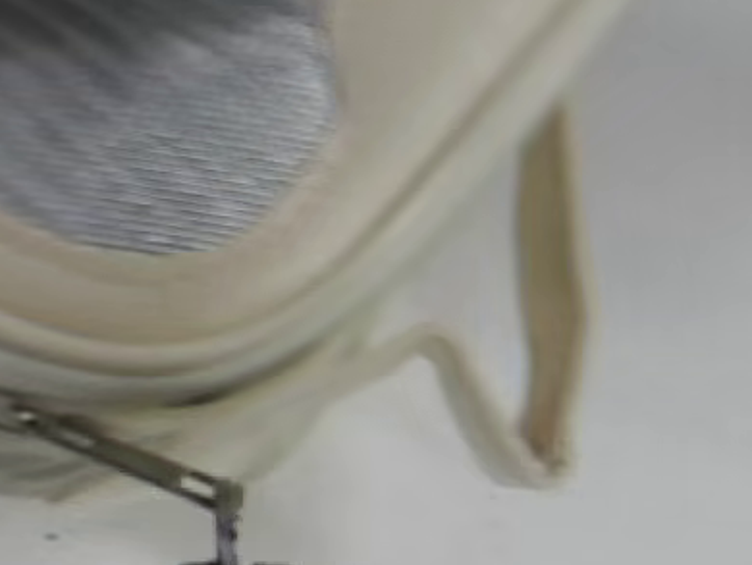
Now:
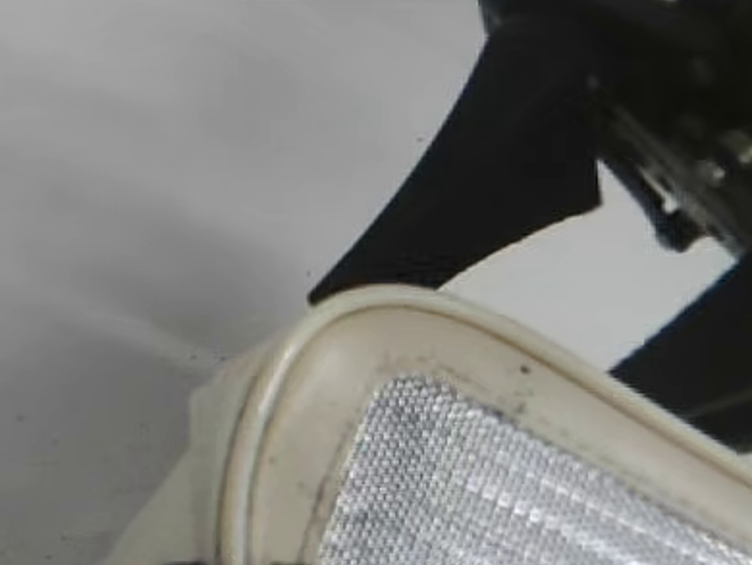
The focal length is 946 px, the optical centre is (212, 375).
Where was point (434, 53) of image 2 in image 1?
out of view
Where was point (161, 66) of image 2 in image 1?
out of view
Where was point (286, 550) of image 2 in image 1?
moved
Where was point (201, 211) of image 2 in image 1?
out of view
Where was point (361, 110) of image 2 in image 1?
out of view
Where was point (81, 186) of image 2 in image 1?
out of view
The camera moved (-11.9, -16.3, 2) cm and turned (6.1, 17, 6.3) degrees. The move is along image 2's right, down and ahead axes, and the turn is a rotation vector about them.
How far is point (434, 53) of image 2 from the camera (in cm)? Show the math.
In image 1: out of view, so can't triangulate
Depth ≈ 35.8 cm
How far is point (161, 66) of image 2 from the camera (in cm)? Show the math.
In image 1: out of view, so can't triangulate
Depth ≈ 32.5 cm
